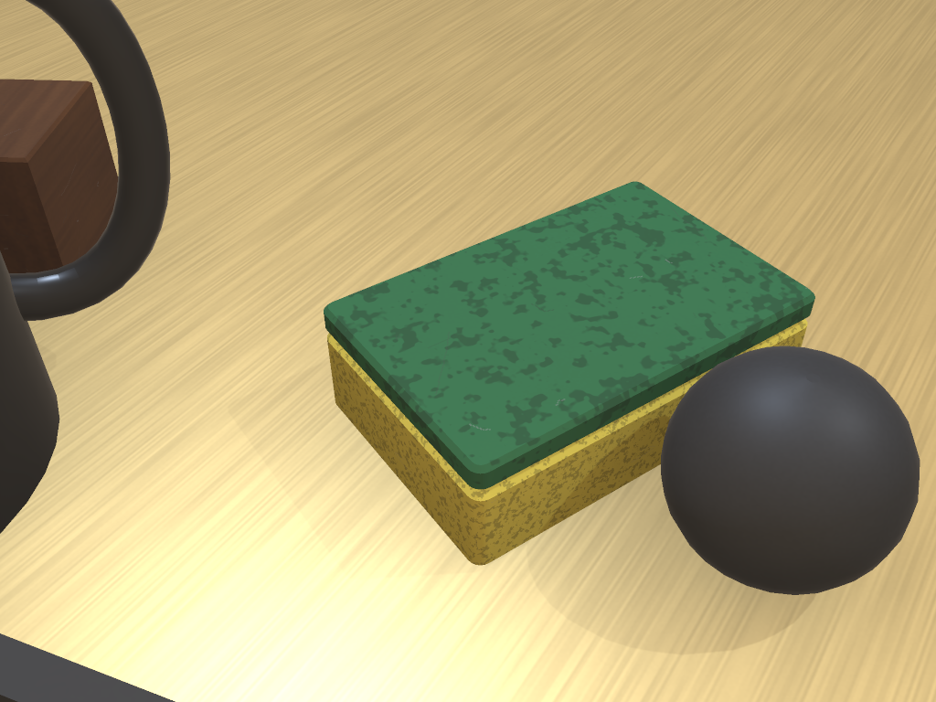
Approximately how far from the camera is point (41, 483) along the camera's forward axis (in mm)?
197

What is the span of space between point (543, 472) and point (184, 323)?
107mm

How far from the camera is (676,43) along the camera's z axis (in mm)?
357

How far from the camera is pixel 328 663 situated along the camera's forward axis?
0.544 feet

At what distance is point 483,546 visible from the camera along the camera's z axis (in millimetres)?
175

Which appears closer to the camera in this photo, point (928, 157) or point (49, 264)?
point (49, 264)

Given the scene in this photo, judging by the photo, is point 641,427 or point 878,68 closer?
point 641,427

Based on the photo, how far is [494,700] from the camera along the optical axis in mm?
160

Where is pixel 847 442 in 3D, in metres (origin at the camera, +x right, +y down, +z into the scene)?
(0.059, 0.014, 0.150)

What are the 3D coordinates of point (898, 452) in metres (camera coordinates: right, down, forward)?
(0.068, 0.016, 0.153)

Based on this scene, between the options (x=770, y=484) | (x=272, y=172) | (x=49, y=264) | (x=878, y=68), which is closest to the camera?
(x=770, y=484)

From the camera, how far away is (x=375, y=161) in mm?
293

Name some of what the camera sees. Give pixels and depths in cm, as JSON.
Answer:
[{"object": "ball", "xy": [790, 470], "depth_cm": 15.0}]

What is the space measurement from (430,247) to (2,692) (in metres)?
0.189

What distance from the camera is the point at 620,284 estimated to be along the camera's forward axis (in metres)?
0.200

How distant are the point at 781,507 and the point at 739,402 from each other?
1.8 cm

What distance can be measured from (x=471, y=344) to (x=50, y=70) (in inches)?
9.30

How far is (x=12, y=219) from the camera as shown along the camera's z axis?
22.7 cm
